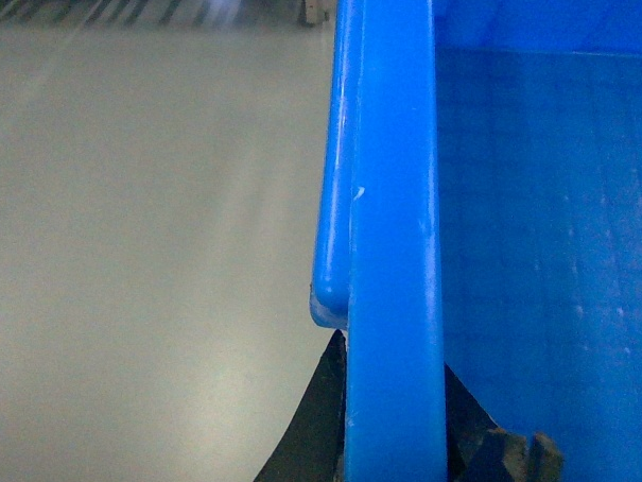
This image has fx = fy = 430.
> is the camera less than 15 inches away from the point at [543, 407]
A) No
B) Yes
B
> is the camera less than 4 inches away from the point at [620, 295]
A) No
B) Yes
A
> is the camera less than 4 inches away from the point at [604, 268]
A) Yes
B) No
B
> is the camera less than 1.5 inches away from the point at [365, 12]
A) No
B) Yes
A
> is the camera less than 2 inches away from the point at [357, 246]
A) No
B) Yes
A
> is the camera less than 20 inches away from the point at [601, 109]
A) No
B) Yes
B
